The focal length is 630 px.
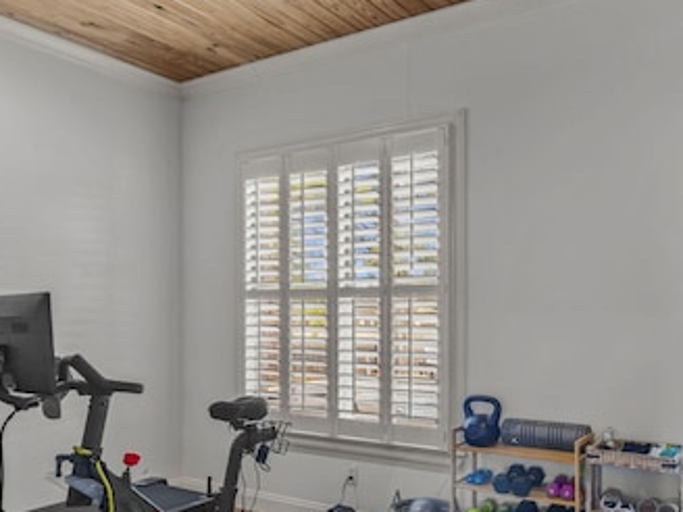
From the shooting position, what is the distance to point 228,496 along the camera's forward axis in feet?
9.12

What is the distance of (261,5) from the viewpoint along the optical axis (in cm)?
389

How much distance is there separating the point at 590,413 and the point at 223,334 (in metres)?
2.74

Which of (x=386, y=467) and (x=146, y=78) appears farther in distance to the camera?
(x=146, y=78)

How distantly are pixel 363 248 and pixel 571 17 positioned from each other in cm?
176

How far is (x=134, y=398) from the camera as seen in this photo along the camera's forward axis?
4.68m

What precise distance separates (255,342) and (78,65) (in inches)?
83.5

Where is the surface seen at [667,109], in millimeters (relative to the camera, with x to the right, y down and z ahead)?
(1576, -714, 2914)

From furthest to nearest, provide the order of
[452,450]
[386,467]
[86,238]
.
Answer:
[86,238]
[386,467]
[452,450]

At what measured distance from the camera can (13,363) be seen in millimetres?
2225

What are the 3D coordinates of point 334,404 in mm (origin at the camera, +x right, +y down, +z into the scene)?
(-33, 969, 4076)

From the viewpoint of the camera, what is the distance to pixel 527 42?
11.3ft

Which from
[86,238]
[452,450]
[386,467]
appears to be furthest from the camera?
[86,238]

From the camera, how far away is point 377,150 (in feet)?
13.1

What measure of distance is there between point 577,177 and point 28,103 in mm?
3340

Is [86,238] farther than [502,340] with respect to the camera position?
Yes

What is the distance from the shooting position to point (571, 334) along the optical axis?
3112mm

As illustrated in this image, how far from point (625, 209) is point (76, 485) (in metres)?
2.64

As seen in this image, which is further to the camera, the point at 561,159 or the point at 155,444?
the point at 155,444

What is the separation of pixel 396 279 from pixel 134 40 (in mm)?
2296

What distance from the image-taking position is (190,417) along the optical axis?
193 inches

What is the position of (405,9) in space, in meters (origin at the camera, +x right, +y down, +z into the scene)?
(0.39, -1.41, 3.81)

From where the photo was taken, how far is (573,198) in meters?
3.18
